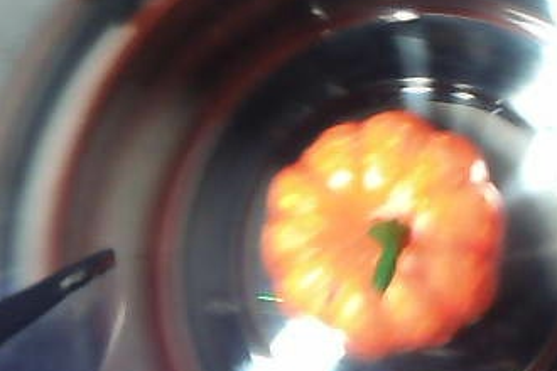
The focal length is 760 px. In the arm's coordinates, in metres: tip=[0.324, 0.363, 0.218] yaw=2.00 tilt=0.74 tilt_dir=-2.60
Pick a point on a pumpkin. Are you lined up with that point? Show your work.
Pumpkin: at (383, 231)
Spot straight below the gripper: (433, 354)
Offset right in the image ≈ -0.010 m
Offset up in the image ≈ 0.026 m
Image right, in the arm's axes = (cos(yaw), sin(yaw)) = (cos(2.00), sin(2.00)) = (-0.416, 0.909)
Image up, in the arm's axes = (-sin(yaw), cos(yaw)) = (-0.909, -0.416)
Move = offset right × image right + offset up × image up = -0.010 × (-0.416, 0.909) + 0.026 × (-0.909, -0.416) = (-0.019, -0.020) m
Target = tip + move = (0.324, 0.363) + (-0.019, -0.020) = (0.305, 0.343) m
Length of the move = √((-0.019)² + (-0.020)²) = 0.028 m
Lined up (within 0.02 m)? 0.028 ≥ 0.02, so no
